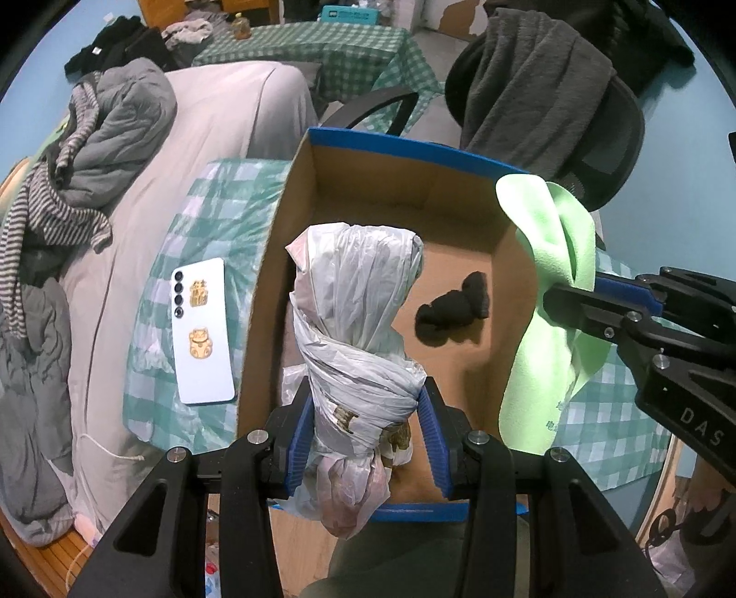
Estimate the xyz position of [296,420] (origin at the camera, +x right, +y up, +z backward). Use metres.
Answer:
(-0.023, -0.036, -0.086)

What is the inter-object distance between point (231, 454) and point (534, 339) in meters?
0.13

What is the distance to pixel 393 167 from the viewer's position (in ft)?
0.83

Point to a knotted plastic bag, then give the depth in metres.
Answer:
[354,322], 0.091 metres

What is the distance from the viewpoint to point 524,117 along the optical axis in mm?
429

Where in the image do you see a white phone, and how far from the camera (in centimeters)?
(203, 331), 27.4 centimeters

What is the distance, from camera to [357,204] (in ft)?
1.04

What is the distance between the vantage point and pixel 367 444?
0.10m

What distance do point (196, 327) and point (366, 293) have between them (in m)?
0.27

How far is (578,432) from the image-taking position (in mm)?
280

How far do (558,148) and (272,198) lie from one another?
1.908ft

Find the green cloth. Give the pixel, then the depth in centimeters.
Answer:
(533, 368), 11.1 centimeters

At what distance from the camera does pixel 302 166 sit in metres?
0.23

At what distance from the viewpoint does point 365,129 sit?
120.6cm

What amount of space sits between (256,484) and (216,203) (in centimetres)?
35.6

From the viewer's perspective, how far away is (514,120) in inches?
17.62

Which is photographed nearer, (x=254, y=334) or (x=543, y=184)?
(x=543, y=184)

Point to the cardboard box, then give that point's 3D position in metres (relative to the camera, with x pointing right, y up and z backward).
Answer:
[405, 193], at (0.044, 0.131, -0.295)

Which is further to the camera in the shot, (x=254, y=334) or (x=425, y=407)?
(x=254, y=334)

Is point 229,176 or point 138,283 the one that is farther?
point 138,283

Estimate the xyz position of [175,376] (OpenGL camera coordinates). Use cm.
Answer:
(-21.7, -7.6, -26.3)
